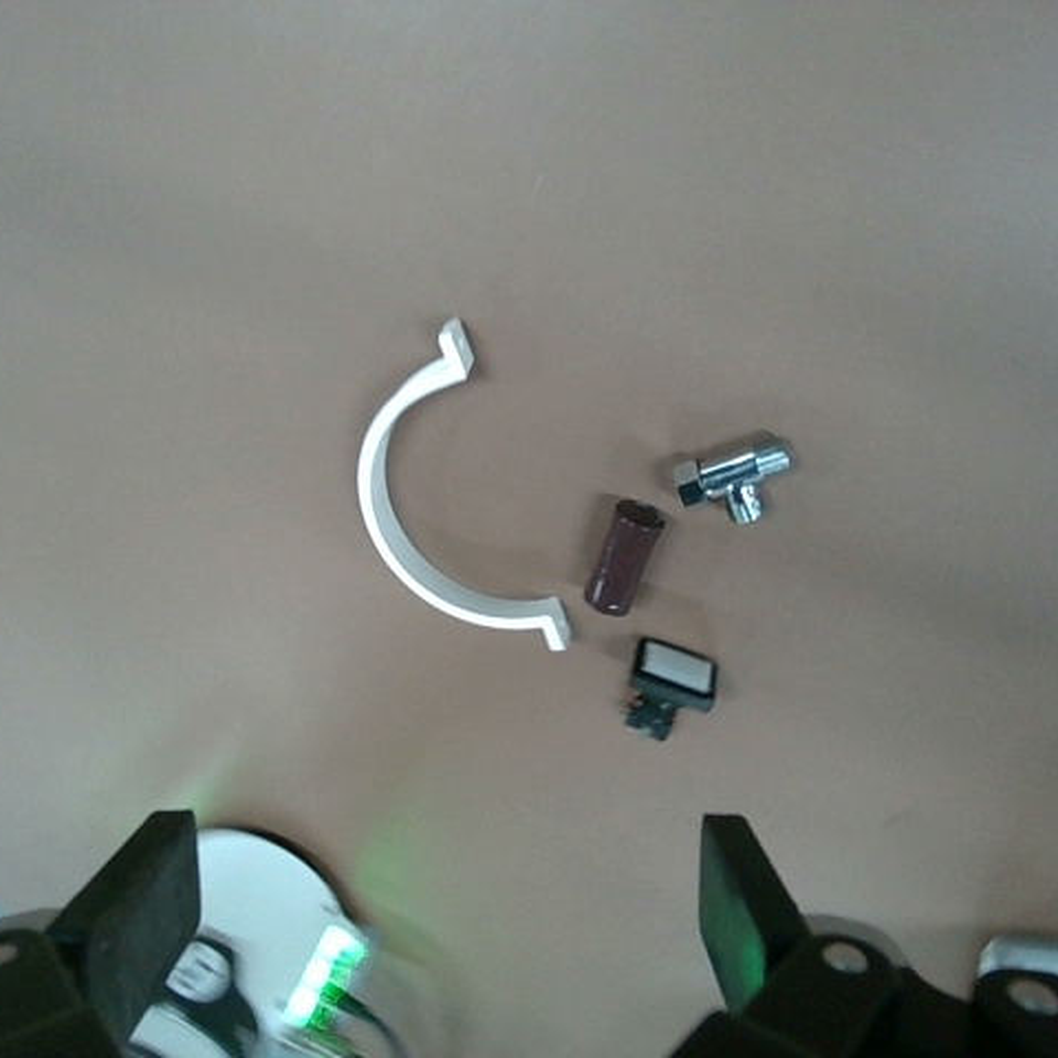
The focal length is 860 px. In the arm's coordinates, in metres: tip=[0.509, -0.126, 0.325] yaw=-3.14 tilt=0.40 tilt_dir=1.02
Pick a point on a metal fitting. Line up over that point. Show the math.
Metal fitting: at (728, 479)
Spot straight below the gripper: (615, 400)
Offset right in the image ≈ 0.062 m
Offset up in the image ≈ -0.034 m
Image right, in the arm's axes = (cos(yaw), sin(yaw)) = (cos(-3.14), sin(-3.14)) = (-1.000, -0.002)
Image up, in the arm's axes = (-sin(yaw), cos(yaw)) = (0.002, -1.000)
Move = offset right × image right + offset up × image up = 0.062 × (-1.000, -0.002) + (-0.034) × (0.002, -1.000) = (-0.062, 0.034) m
Goal = tip + move = (0.509, -0.126) + (-0.062, 0.034) = (0.447, -0.092) m
Distance to move = √((-0.062)² + 0.034²) = 0.071 m
Lined up before the move (within 0.02 m)? 0.071 ≥ 0.02, so no
